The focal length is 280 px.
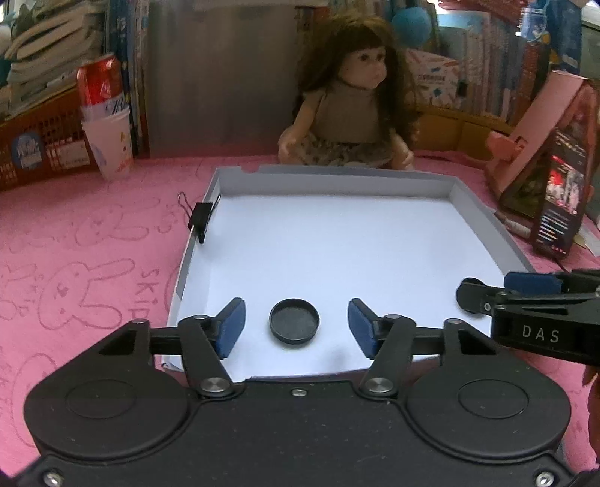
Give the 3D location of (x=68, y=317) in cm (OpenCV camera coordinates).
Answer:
(-19.3, 6.8, 16.7)

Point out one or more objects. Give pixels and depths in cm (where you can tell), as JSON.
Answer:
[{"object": "white shallow tray", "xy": [338, 180], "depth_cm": 31.3}, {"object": "flat black round cap", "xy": [294, 325], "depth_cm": 18.4}, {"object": "doll", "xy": [351, 109], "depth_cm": 33.9}, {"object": "paper cup", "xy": [106, 123], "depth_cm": 28.5}, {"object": "pink stand", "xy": [533, 123]}, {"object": "black binder clip", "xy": [201, 221], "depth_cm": 21.8}]

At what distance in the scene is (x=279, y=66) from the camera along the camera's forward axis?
36.3 cm

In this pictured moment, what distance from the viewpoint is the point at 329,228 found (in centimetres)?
27.4

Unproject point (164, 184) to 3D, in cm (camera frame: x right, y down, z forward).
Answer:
(-17.5, -6.8, 33.0)

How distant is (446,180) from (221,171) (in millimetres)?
279

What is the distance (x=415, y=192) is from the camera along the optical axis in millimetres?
330

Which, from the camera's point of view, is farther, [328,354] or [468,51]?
[468,51]

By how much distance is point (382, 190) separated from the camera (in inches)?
12.81

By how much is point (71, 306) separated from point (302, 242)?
0.220 metres

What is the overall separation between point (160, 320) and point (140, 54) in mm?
381

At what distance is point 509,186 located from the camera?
1.040 ft

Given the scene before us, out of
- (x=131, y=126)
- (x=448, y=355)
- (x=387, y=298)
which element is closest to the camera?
(x=448, y=355)

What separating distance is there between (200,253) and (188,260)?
27mm

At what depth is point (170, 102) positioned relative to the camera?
0.361 metres

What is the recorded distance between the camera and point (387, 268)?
23.8 cm

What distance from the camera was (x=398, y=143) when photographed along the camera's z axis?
13.70 inches

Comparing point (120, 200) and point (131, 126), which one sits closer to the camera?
point (120, 200)
